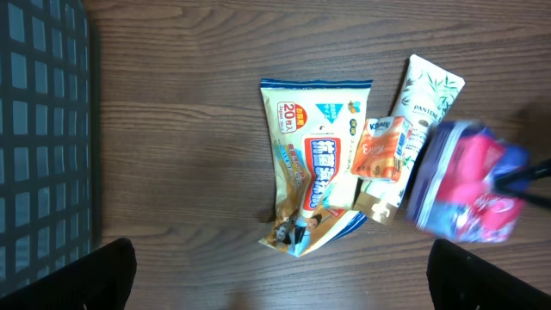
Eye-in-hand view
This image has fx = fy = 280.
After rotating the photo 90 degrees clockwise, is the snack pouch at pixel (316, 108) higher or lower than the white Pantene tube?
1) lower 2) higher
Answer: 2) higher
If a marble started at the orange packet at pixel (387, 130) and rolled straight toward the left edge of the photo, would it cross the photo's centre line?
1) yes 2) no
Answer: 1) yes
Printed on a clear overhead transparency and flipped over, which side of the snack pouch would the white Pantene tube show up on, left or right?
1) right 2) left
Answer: 2) left
